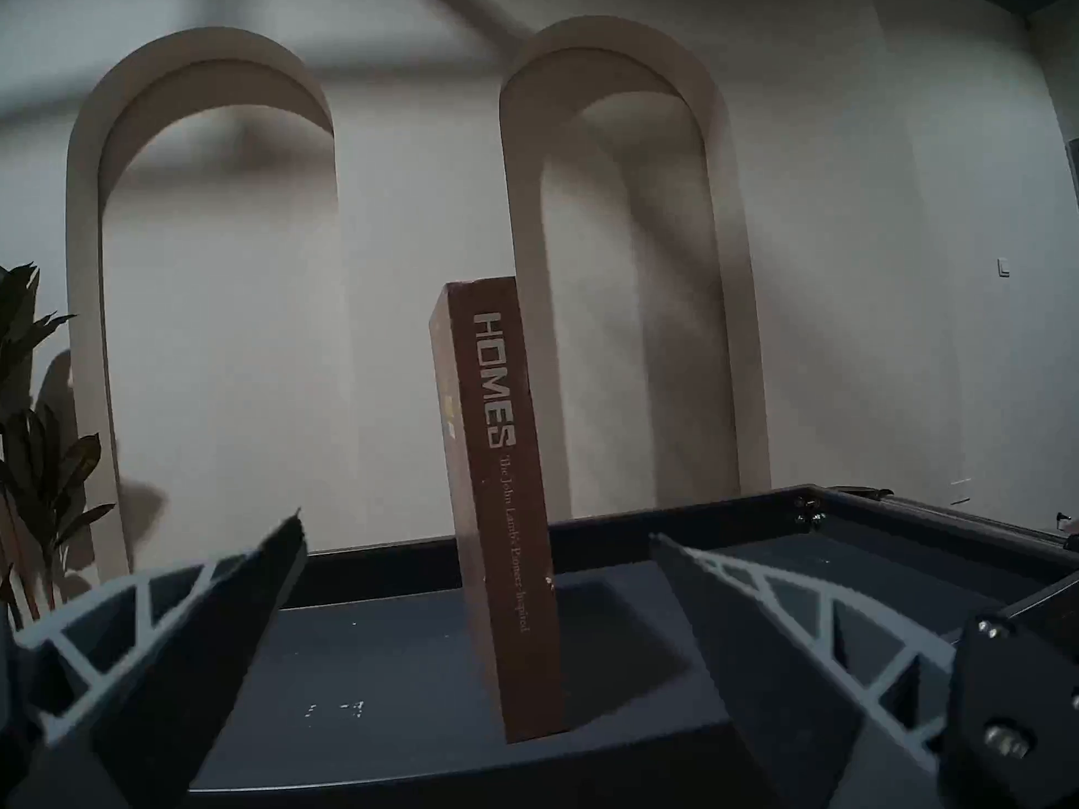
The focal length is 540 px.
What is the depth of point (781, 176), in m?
1.707
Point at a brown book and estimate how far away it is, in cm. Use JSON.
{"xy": [477, 329], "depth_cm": 29.6}
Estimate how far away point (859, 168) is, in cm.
176.0
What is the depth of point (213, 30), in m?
1.450
